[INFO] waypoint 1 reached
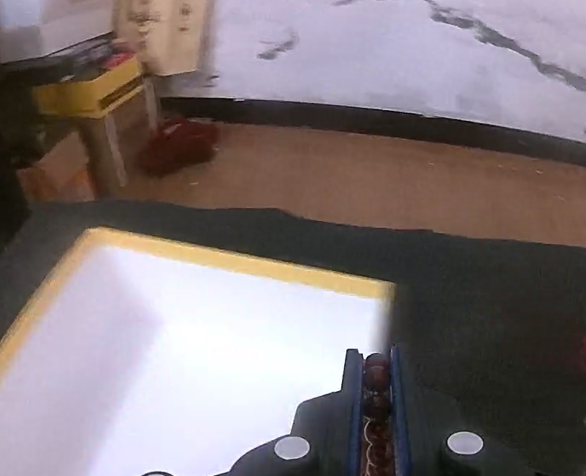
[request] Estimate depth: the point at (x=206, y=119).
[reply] 172 centimeters
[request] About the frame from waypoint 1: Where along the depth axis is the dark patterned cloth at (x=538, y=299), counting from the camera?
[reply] 41 centimeters
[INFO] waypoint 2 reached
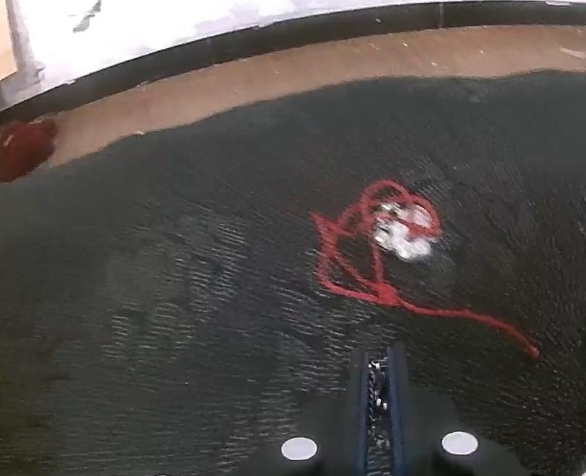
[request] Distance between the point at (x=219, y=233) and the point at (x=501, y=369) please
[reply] 16 centimeters
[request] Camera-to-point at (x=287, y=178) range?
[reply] 26 centimeters
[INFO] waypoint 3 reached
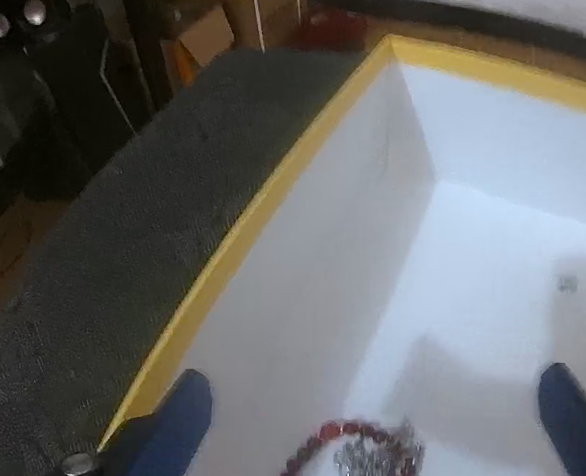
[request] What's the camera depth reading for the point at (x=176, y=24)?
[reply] 102 centimeters
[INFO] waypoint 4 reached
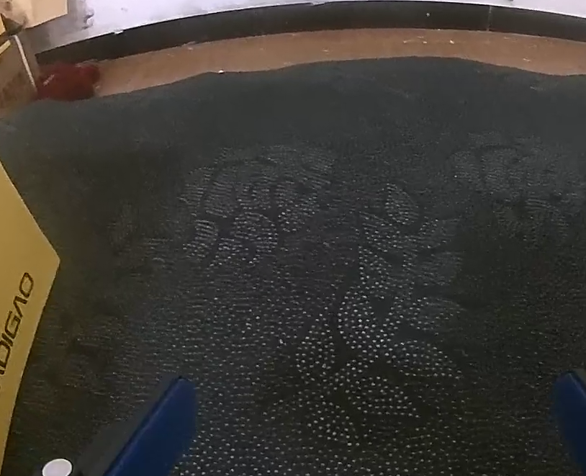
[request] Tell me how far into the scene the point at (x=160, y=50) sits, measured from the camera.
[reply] 145 centimeters
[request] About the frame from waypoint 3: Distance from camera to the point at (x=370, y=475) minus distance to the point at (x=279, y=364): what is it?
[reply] -4 centimeters
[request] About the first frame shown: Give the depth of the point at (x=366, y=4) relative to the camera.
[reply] 133 centimeters
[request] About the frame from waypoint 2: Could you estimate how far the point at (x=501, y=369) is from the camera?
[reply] 16 centimeters
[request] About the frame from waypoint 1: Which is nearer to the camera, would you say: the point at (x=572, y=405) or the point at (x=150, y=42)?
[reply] the point at (x=572, y=405)
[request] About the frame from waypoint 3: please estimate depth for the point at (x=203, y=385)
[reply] 11 centimeters
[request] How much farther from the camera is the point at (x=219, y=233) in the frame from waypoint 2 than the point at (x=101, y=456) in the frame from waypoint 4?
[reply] 17 centimeters
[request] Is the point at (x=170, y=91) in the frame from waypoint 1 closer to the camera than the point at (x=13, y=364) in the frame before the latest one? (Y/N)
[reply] N
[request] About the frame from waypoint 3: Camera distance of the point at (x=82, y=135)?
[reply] 87 centimeters
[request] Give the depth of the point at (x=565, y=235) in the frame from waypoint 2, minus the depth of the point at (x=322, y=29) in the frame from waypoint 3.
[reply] -108 centimeters
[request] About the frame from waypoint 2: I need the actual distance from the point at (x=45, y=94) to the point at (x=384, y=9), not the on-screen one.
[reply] 124 centimeters
